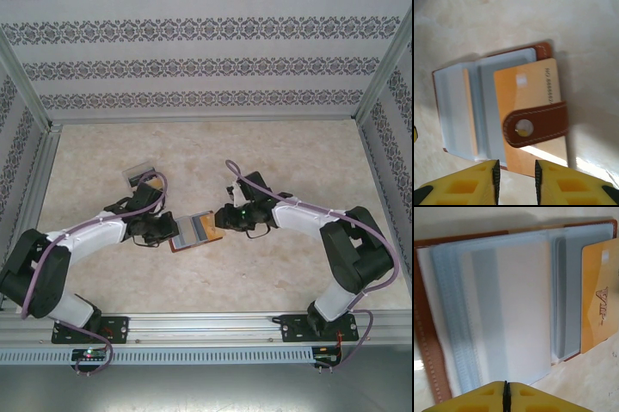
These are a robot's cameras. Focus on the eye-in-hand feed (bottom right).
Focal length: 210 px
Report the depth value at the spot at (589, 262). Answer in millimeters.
It's roughly 151 mm from the lens.
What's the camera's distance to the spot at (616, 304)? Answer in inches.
Roughly 7.4 in.
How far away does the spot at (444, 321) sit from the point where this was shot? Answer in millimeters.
102 mm, roughly.
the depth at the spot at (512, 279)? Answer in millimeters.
The camera is 116 mm from the spot at (512, 279).
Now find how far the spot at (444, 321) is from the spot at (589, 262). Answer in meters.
Somewhere around 0.105 m.
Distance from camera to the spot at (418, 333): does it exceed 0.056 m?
yes
